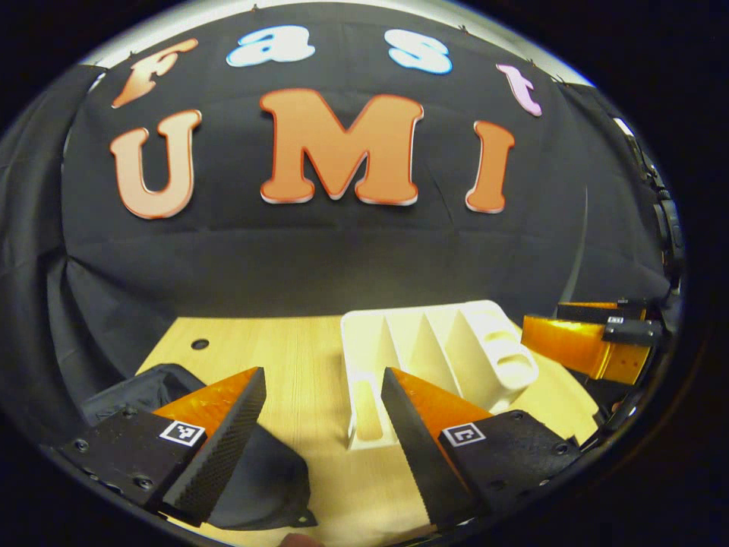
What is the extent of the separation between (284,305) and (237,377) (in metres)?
0.598

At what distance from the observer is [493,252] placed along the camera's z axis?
0.681 meters

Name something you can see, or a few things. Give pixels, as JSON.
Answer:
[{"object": "dark schoolbag", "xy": [260, 471]}]

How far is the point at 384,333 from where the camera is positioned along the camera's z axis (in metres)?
0.440

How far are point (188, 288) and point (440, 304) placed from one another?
805 millimetres

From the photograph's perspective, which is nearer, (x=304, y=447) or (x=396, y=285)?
(x=304, y=447)

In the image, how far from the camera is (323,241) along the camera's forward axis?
0.603 metres

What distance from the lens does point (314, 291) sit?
67.9 centimetres

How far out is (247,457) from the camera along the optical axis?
25.1cm

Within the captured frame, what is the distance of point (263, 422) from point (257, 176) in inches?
23.69

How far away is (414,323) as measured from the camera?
0.467 m

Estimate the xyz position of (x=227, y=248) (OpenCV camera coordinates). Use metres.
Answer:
(-0.354, -0.076, 0.557)

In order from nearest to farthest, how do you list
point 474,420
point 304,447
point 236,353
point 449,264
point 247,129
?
point 474,420, point 304,447, point 247,129, point 236,353, point 449,264

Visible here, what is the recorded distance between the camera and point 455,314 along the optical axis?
0.482 m

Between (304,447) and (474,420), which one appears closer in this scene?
(474,420)

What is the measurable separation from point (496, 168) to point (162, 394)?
97.3cm

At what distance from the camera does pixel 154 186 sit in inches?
16.46

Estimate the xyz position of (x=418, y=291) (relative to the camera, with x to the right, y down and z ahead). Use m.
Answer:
(0.168, 0.062, 0.742)
